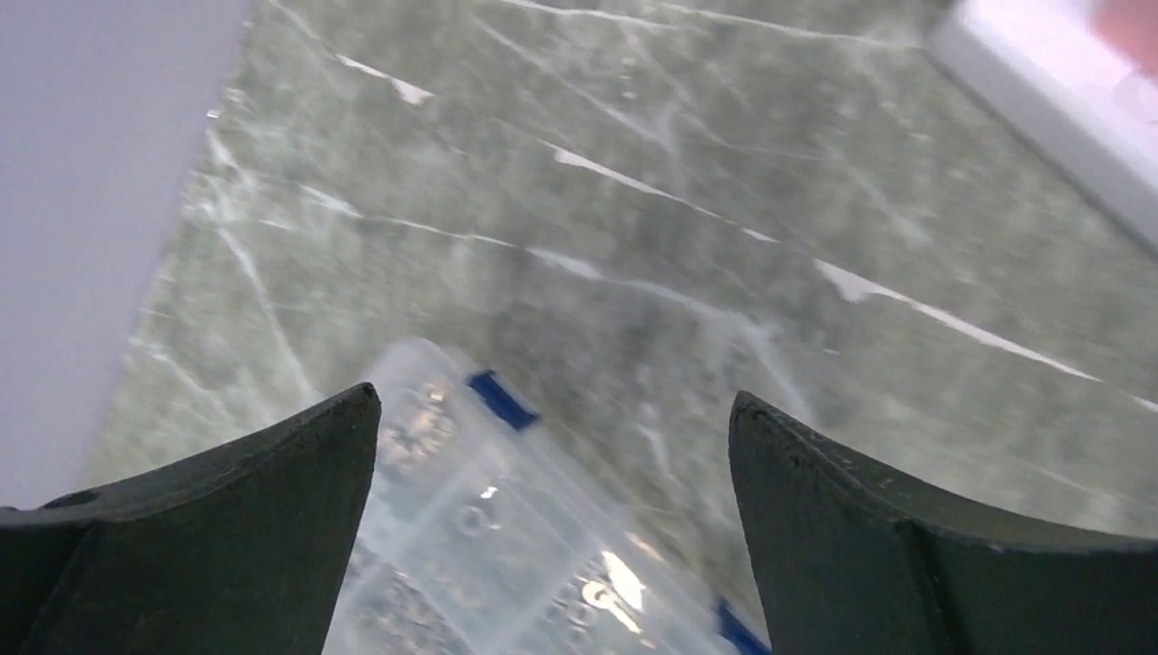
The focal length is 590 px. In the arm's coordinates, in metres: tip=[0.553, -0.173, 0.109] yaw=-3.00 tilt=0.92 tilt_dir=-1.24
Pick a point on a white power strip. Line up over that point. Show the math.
White power strip: at (1023, 51)
Where the gripper would land: (618, 376)
Offset right in the image ≈ 0.130 m
Offset up in the image ≈ 0.105 m
Image right, in the arm's axes = (cos(yaw), sin(yaw)) = (cos(-3.00), sin(-3.00)) = (-0.990, -0.141)
Image up, in the arm's axes = (-sin(yaw), cos(yaw)) = (0.141, -0.990)
Move = offset right * image right + offset up * image up = 0.130 * (-0.990, -0.141) + 0.105 * (0.141, -0.990) = (-0.114, -0.122) m
Target = tip + move = (0.553, -0.173) + (-0.114, -0.122) = (0.439, -0.295) m
Distance to move = sqrt((-0.114)^2 + (-0.122)^2) = 0.167 m
Lined up already (within 0.02 m)? 0.167 >= 0.02, so no
